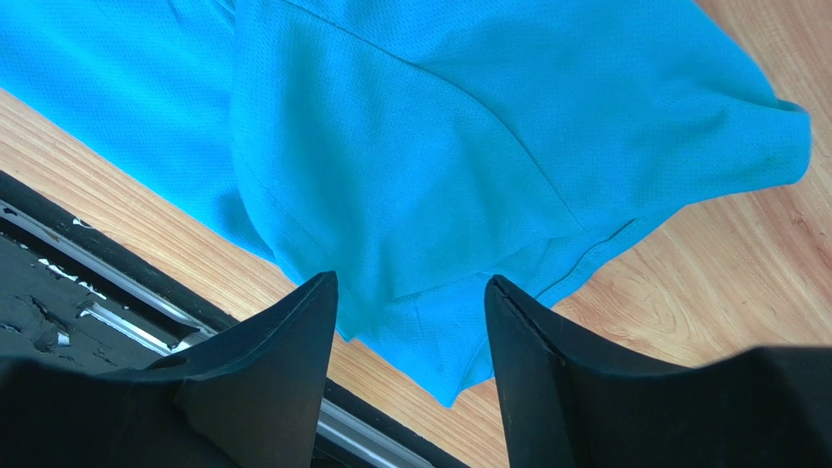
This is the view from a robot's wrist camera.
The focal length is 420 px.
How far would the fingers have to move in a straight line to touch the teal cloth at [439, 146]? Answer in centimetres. Close to 6.8 cm.
